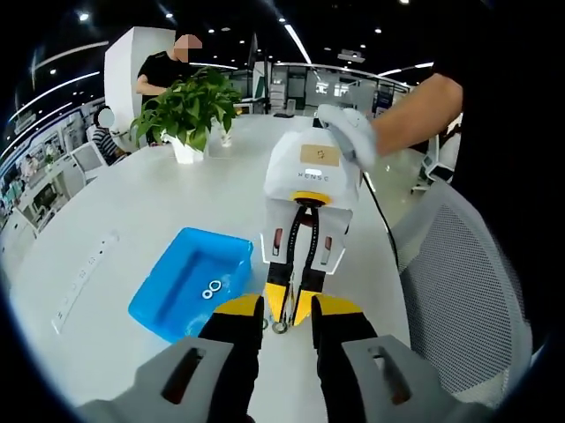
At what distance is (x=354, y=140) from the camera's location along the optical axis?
0.373 feet

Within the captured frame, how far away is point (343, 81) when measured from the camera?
14.440ft

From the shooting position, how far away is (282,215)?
180mm

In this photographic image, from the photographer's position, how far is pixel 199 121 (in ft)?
1.566

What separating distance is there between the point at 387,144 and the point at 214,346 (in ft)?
0.889

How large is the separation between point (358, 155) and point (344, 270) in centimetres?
21.5

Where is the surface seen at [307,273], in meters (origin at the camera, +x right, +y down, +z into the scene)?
(0.020, 0.058, 0.171)

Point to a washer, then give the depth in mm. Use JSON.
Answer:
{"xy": [279, 329], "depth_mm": 197}

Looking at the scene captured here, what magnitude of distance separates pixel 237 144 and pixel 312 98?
5309 mm

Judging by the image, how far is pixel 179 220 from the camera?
35.5 centimetres

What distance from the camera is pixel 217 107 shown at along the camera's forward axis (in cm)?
47.8

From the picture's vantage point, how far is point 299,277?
27.0 centimetres

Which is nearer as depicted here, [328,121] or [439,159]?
[328,121]

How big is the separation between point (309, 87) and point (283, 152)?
599.9 cm

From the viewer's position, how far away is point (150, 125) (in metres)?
0.415

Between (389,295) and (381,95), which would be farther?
(381,95)

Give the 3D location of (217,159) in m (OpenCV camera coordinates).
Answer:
(-0.248, -0.191, 0.624)

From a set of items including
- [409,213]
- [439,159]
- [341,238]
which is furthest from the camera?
[439,159]
